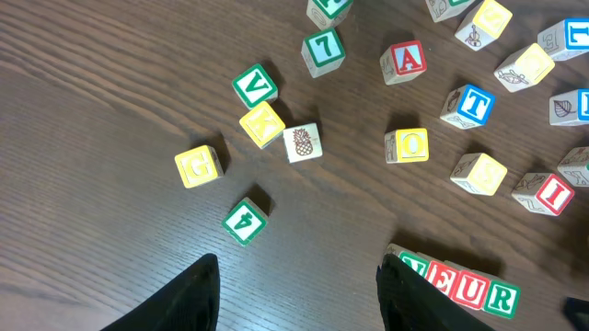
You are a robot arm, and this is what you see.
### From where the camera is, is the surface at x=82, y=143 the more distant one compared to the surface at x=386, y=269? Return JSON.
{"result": true}

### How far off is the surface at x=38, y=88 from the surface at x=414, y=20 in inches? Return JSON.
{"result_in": 14.7}

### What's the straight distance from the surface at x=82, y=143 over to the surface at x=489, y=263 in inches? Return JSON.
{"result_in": 16.5}

